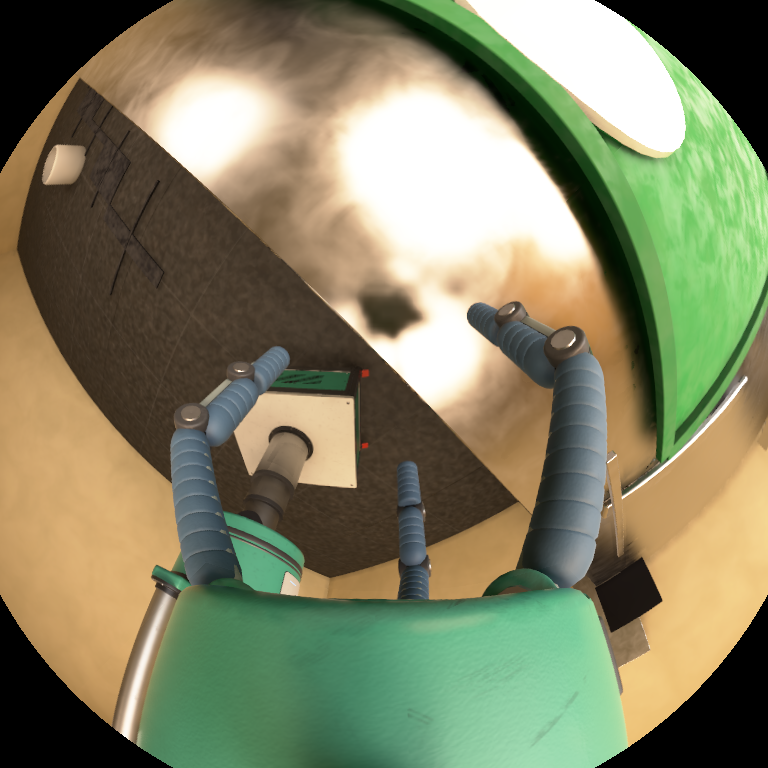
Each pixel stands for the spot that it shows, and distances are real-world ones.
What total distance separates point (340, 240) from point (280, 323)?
1.065m

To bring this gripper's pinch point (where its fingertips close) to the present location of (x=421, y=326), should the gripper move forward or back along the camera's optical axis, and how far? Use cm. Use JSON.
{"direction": "forward", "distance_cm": 2.3}

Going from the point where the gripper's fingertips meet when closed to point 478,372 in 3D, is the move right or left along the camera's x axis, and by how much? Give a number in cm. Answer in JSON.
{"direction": "right", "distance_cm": 7.5}

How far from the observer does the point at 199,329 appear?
3.677 feet

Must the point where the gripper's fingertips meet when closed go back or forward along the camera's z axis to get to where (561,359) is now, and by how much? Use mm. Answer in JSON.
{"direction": "back", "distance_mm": 104}

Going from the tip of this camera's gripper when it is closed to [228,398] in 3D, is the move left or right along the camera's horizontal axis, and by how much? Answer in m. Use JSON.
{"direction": "left", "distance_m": 0.068}

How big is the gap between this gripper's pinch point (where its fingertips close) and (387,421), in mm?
1197

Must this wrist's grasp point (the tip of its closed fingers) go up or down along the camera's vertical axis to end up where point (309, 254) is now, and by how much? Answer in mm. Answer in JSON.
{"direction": "up", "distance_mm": 94}

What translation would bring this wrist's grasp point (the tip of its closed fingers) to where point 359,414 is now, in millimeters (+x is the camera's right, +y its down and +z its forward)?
(-115, 139, 1045)

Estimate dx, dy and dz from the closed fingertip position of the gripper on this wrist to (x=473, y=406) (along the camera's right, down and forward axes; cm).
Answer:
(7.6, 1.7, 5.4)

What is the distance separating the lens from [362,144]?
0.128m

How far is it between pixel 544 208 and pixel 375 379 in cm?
111.5

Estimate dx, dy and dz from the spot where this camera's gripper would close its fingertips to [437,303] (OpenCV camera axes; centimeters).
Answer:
(3.6, -6.0, 1.4)

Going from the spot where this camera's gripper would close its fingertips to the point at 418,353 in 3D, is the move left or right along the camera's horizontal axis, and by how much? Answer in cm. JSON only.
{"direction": "right", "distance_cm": 2.4}

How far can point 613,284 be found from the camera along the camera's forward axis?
162 millimetres

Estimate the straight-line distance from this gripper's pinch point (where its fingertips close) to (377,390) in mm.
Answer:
1100

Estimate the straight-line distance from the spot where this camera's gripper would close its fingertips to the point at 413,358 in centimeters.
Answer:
4.6

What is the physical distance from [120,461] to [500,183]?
2839mm

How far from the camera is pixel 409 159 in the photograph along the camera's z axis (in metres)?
0.133

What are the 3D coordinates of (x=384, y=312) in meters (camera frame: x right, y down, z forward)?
(0.000, -0.051, 0.186)
